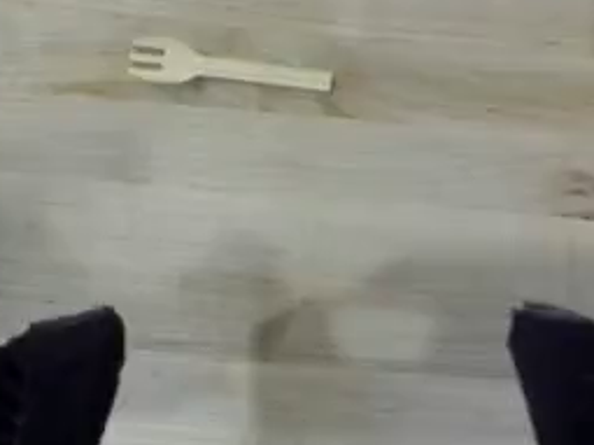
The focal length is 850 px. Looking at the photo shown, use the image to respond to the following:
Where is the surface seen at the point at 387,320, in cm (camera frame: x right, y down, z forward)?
(5.0, 5.4, 46.7)

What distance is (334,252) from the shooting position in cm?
47.1

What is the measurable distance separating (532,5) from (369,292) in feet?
0.61

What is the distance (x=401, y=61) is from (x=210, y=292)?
16.7cm

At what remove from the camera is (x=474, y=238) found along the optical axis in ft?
1.55

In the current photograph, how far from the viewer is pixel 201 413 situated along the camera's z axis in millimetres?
461

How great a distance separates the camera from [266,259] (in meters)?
0.47

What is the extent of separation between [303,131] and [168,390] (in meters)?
0.16

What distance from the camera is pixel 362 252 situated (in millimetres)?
471

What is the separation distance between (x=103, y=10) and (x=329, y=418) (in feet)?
0.85

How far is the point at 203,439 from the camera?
1.509ft

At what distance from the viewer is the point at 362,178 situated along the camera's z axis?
0.47 metres

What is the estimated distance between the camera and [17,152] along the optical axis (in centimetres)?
47.8

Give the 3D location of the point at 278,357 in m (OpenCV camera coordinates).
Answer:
(-0.010, 0.074, 0.465)

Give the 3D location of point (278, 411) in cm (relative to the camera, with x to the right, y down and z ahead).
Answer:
(-1.0, 10.3, 46.1)

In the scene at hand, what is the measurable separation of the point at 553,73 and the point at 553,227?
0.09 m

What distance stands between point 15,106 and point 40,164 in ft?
0.12

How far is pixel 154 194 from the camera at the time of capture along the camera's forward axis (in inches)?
18.70
